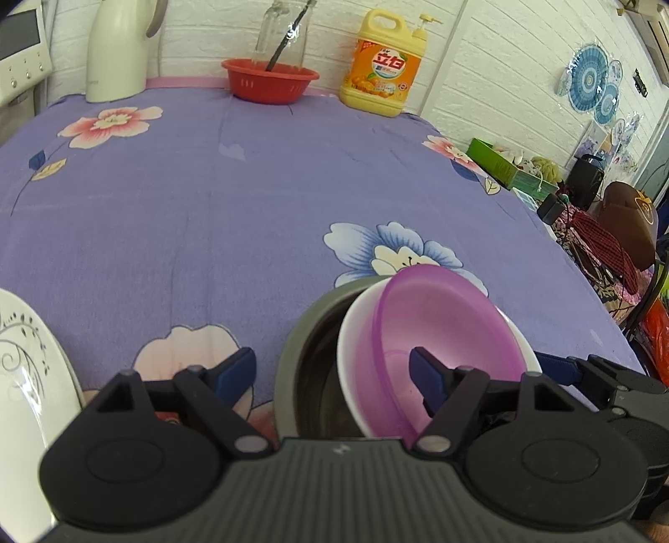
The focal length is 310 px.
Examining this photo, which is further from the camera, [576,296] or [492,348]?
[576,296]

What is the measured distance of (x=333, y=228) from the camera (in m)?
0.262

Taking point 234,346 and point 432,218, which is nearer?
point 234,346

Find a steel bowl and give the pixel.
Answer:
(292, 359)

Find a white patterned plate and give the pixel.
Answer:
(25, 396)

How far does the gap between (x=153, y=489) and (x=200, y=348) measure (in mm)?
120

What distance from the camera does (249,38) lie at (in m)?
0.494

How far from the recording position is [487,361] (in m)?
0.155

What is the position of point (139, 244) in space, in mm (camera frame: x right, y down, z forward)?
(-146, -23, 187)

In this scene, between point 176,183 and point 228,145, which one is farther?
point 228,145

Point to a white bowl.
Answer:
[356,363]

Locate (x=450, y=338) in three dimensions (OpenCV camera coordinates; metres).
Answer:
(0.059, 0.034, 0.166)

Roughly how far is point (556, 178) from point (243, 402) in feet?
3.526

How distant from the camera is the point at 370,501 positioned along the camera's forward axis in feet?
0.146

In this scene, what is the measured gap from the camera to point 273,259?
21.6 centimetres

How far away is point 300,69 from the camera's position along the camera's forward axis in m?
0.481

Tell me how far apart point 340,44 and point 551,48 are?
0.726 metres

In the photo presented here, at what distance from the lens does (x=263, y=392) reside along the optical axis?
0.149 meters

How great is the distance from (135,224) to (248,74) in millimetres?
363

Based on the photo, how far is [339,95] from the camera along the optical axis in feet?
2.083

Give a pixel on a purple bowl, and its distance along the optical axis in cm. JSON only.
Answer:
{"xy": [443, 338], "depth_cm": 16.7}
